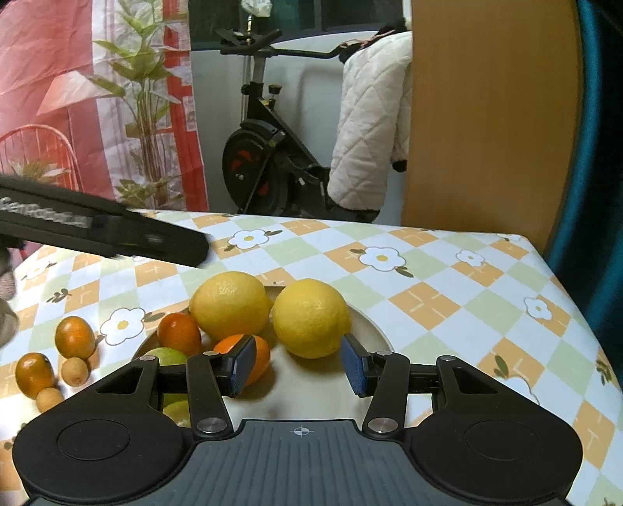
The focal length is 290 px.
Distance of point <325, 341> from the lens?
19.2 cm.
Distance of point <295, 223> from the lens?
42.7 cm.
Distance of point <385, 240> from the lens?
37.5 cm.
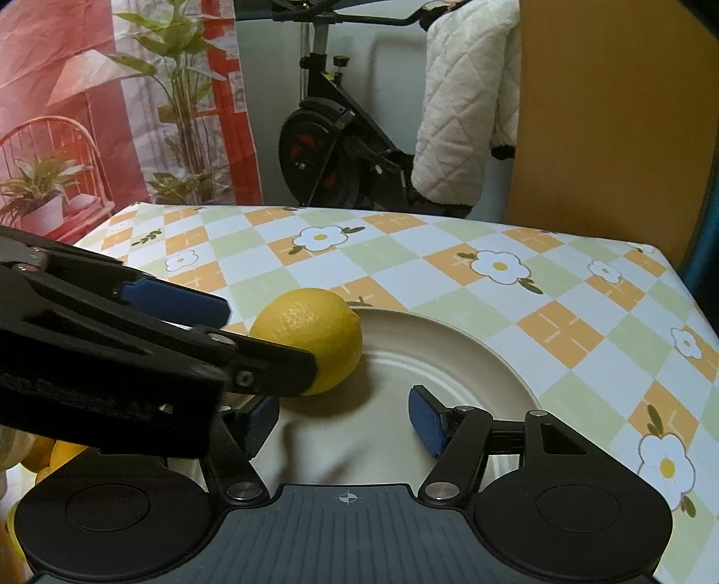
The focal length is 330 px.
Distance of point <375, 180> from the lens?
108.1 cm.
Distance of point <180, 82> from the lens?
71.1 cm.
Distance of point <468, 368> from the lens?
17.4 cm.
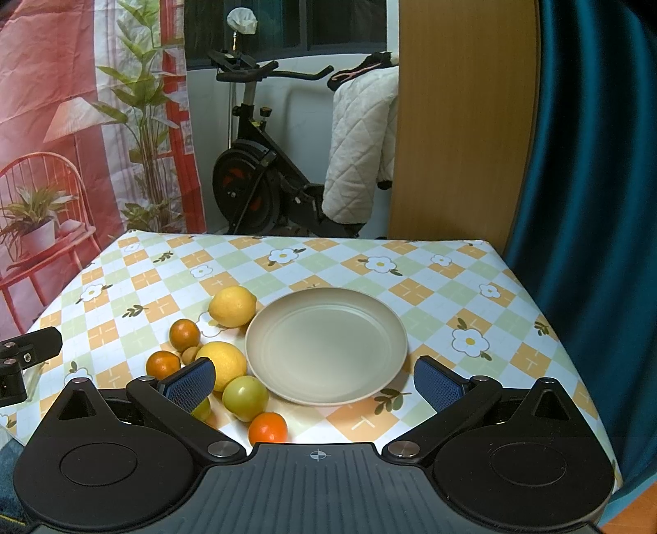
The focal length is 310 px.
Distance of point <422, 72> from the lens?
50.7 cm.
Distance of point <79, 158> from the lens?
72.2 cm.
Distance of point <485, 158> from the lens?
53.8 cm.
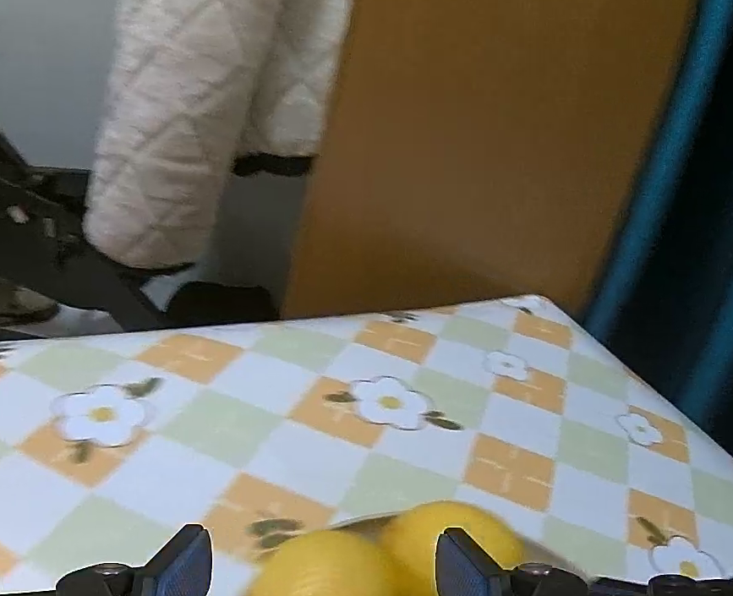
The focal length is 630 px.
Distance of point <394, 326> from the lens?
49.9 cm.
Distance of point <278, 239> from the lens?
116.6 cm.
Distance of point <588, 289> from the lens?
64.6 cm.
